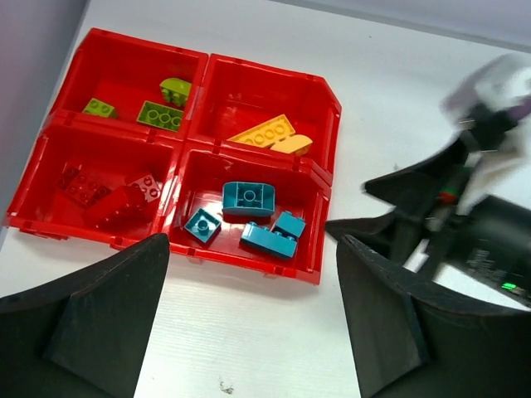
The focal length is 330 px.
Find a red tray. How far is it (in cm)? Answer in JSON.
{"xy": [119, 70], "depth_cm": 42.1}
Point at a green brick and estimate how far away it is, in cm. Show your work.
Pixel: (98, 108)
Endpoints: (87, 105), (115, 110)
Span in pixels = √((115 - 87)² + (110 - 105)²) = 28 px
Real span ≈ 3.4 cm
Distance = focal length × real span / span in pixels = 330 × 3.4 / 28 = 40.1 cm
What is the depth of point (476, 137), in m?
0.177
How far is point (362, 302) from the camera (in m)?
0.108
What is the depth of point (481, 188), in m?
0.194
